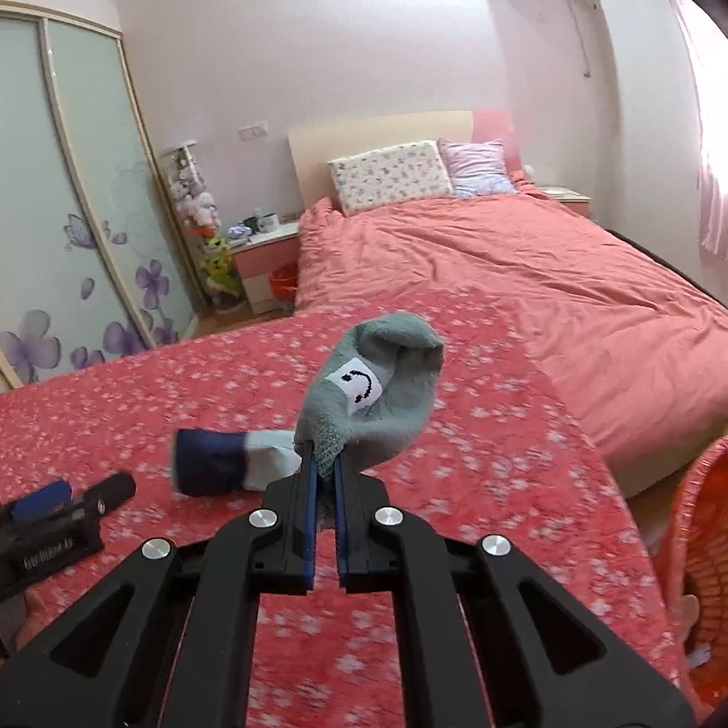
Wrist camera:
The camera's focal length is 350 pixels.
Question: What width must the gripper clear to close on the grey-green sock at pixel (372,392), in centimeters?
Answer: roughly 5cm

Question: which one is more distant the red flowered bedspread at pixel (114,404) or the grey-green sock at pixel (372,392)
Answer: The red flowered bedspread is the more distant one.

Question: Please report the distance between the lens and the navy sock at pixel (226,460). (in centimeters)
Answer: About 23cm from the camera.

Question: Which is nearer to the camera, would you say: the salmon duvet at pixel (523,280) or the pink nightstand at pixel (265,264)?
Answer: The salmon duvet, by the look of it.

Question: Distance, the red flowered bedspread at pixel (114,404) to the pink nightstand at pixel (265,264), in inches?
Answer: They're about 66in apart.

